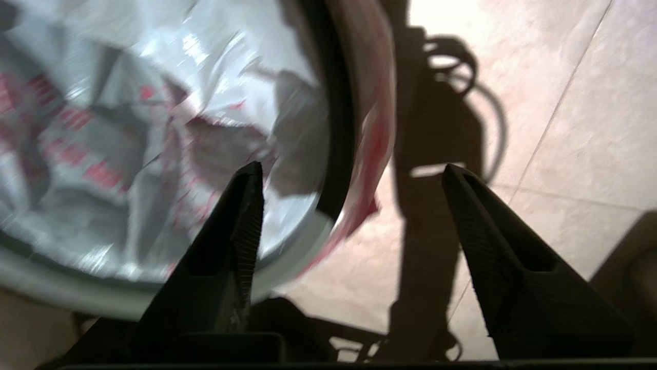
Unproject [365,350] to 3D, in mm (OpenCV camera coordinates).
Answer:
(71, 329, 664)

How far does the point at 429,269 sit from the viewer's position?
1.790 ft

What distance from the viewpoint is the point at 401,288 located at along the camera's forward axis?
0.57 m

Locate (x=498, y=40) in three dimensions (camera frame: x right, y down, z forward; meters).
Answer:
(0.190, -0.164, 0.373)

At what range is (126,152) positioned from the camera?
9.68 inches

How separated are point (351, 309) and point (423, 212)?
24.0 cm

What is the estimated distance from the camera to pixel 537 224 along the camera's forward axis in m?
0.48

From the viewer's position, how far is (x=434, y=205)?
1.600 ft

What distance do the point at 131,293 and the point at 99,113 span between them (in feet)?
0.43

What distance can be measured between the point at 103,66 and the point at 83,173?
77mm

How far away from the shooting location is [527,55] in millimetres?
376

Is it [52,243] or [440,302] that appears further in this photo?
[440,302]

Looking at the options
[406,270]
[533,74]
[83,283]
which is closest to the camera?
[83,283]

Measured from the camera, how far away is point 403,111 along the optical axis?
42.6cm

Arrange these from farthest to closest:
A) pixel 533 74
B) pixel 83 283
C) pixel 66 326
pixel 66 326 → pixel 533 74 → pixel 83 283

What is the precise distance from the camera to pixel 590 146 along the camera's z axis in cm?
41.9

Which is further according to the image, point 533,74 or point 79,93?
point 533,74

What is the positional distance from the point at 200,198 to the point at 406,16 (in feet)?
0.98

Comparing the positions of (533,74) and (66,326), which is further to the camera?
(66,326)

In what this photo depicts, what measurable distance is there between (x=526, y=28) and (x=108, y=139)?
1.388 ft

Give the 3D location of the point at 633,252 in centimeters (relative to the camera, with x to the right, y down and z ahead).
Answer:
(44.8, 9.8, 48.8)

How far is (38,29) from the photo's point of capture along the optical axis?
20.7 centimetres

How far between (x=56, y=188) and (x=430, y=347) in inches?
25.29
